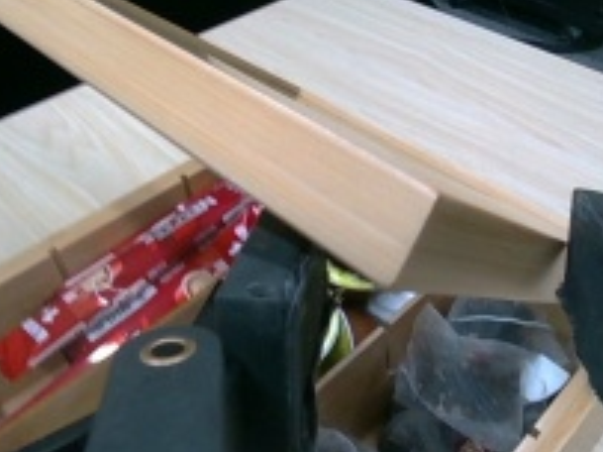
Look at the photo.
Query: Camera-to-spot at pixel (x=426, y=123) range? Roughly is fine.
Result: 0.48 metres.
Query: Distance of the spot at pixel (x=245, y=408) from camera < 0.1 metres? (yes/no)
Result: Yes.
Query: How far back from the lens is the spot at pixel (x=369, y=346)? Roughly is fine.
Result: 0.25 metres.
